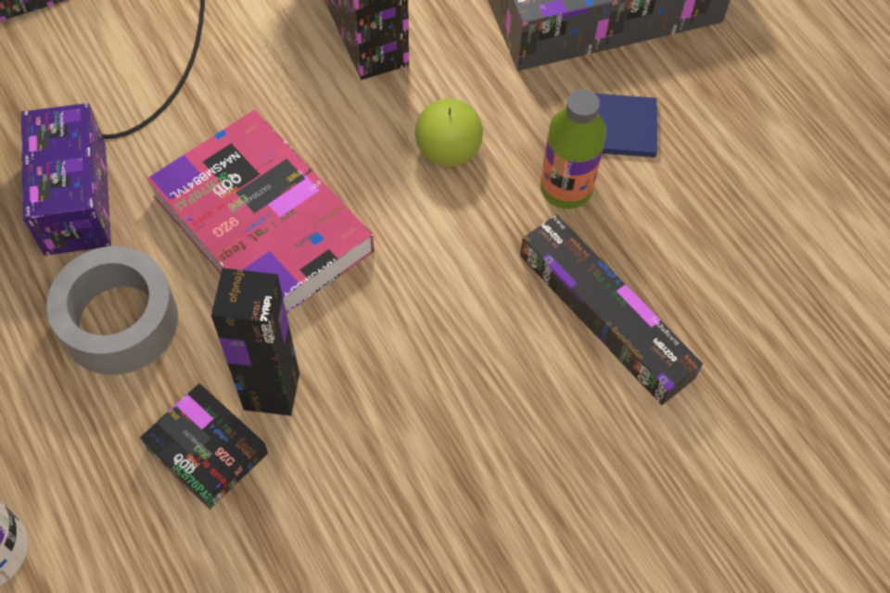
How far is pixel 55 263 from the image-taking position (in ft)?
3.918

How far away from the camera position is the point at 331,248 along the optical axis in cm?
116.9

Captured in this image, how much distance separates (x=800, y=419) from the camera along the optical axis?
1.131 m

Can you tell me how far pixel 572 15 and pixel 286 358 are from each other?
48.5 cm

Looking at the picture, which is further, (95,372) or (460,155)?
(460,155)

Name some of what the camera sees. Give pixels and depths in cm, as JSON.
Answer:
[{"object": "book", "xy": [261, 209], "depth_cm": 118.8}]

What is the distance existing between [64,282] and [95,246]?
0.076 meters

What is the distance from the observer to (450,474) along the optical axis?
3.609ft

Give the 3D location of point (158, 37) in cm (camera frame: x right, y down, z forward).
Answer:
(-31.6, -28.5, 132.7)

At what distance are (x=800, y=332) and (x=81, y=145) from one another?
2.371 ft

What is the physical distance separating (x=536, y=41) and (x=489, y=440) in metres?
0.438

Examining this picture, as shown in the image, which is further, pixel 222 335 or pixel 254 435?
pixel 254 435

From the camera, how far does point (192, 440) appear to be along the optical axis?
1.080 metres

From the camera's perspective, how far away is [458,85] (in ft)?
4.278

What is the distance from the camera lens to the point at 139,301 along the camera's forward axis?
3.860 feet

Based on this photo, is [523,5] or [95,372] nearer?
[95,372]

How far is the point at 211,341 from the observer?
1.158 meters

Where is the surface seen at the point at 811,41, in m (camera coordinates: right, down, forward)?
(0.407, -0.284, 1.341)
